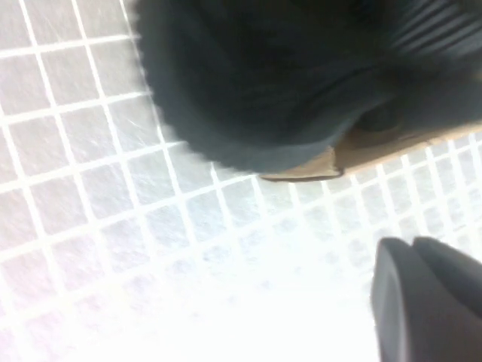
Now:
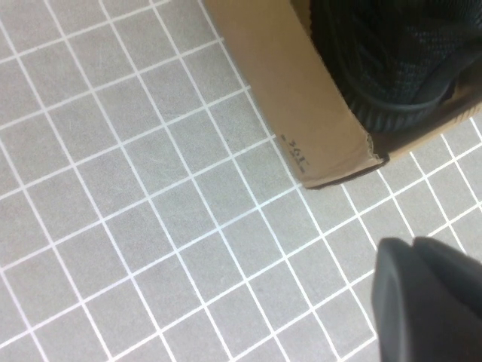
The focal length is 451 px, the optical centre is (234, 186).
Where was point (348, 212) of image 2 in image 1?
[289, 205]
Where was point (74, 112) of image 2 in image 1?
[66, 61]
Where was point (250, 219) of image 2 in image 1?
[208, 195]
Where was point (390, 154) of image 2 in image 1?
[346, 169]
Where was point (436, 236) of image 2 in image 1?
[354, 238]
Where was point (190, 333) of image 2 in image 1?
[138, 286]
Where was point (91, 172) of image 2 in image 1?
[71, 121]
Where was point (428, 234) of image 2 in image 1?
[349, 236]
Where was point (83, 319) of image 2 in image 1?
[42, 257]
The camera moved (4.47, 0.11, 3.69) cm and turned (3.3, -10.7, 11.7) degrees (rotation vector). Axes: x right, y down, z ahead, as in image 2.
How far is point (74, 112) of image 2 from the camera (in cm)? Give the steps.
Same point in image 1: (66, 61)
Lens distortion: small
Without the rotation = (66, 61) rotated by (-3.3, 10.7, -11.7) degrees = (140, 120)
Disparity in x = 140 − 74 = 66 px
Pixels from centre = 140 − 234 = -94 px
Depth = (focal length × move right − pixels from centre × move ahead) / disparity = (451 × 4.47 − (-94) × 3.69) / 66 = (2015.97 − (-346.86)) / 66 = 2362.83 / 66 = 35.8 cm
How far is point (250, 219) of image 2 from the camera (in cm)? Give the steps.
Same point in image 1: (208, 195)
Lens distortion: small
Without the rotation = (208, 195) rotated by (-3.3, 10.7, -11.7) degrees = (297, 218)
Disparity in x = 297 − 250 = 47 px
Pixels from centre = 297 − 234 = 63 px
Depth = (focal length × move right − pixels from centre × move ahead) / disparity = (451 × 4.47 − 63 × 3.69) / 47 = (2015.97 − 232.47) / 47 = 1783.5 / 47 = 37.9 cm
